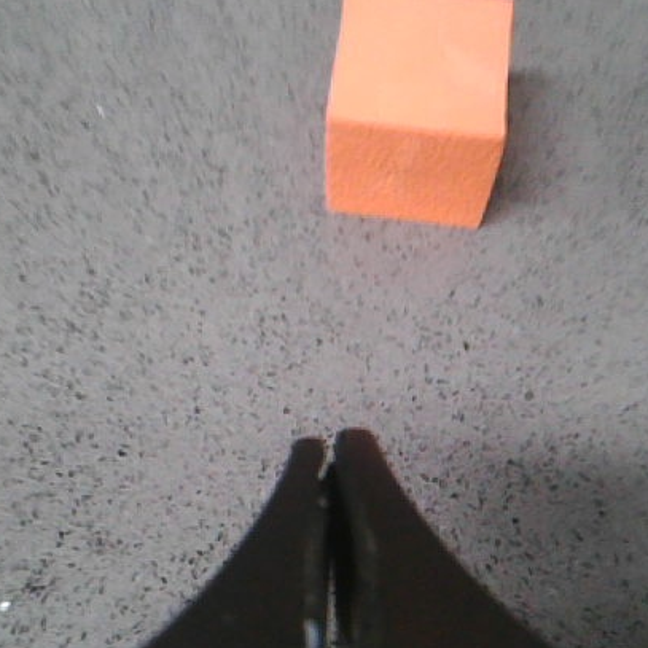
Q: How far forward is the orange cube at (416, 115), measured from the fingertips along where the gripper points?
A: The orange cube at (416, 115): 0.156 m.
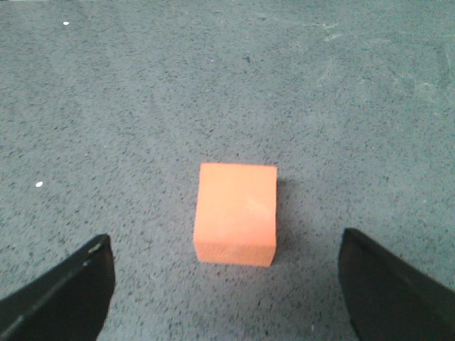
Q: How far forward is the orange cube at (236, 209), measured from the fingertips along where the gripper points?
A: The orange cube at (236, 209): 0.128 m.
